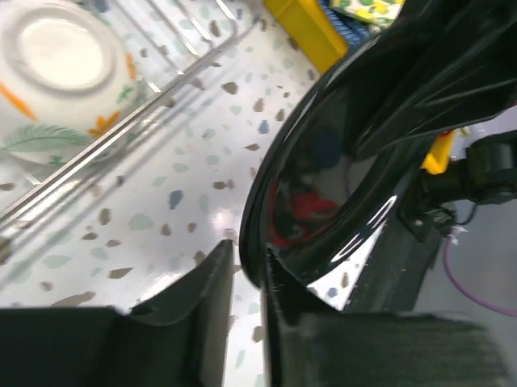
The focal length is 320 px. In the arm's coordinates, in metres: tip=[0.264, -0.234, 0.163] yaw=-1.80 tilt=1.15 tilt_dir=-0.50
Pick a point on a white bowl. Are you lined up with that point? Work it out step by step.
White bowl: at (69, 84)
Where the gripper would land, going straight down: (162, 258)
Gap right in the image ≈ -0.084 m
Gap up in the image ≈ 0.099 m
Image right, in the arm's axes = (cos(yaw), sin(yaw)) = (cos(-1.80), sin(-1.80)) = (-0.227, -0.974)
Image up, in the arm's axes = (-sin(yaw), cos(yaw)) = (0.974, -0.227)
Move = gap right * image right + gap up * image up = -0.084 * (-0.227, -0.974) + 0.099 * (0.974, -0.227) = (0.115, 0.059) m
New position = tip + move = (0.264, -0.234) + (0.115, 0.059) = (0.379, -0.175) m
Distance to move = sqrt(0.115^2 + 0.059^2) = 0.129 m
Lined up (within 0.02 m)? 0.129 >= 0.02, so no
